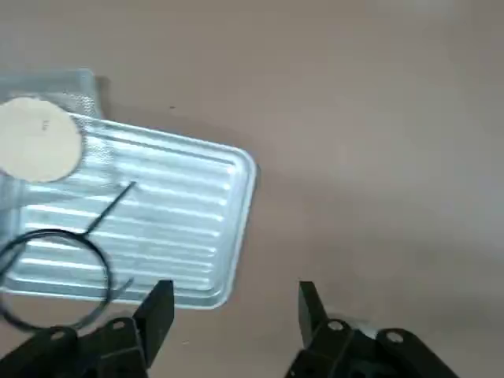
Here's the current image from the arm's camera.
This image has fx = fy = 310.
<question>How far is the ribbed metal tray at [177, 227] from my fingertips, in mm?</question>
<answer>216 millimeters.</answer>
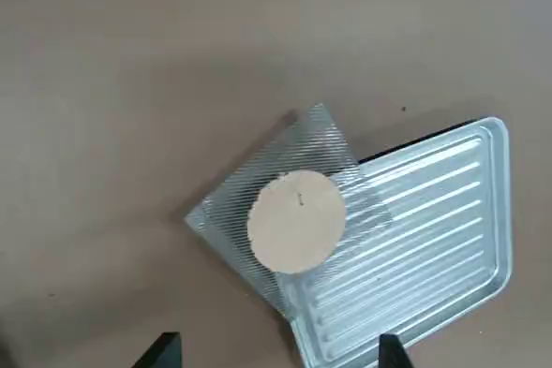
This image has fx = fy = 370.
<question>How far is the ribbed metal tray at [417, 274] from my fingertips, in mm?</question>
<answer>244 millimeters.</answer>
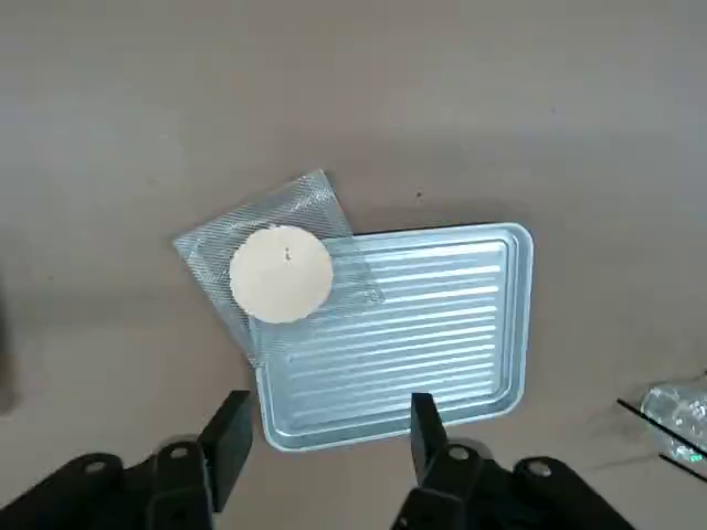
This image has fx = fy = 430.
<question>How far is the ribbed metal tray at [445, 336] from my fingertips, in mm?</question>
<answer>271 millimeters.</answer>
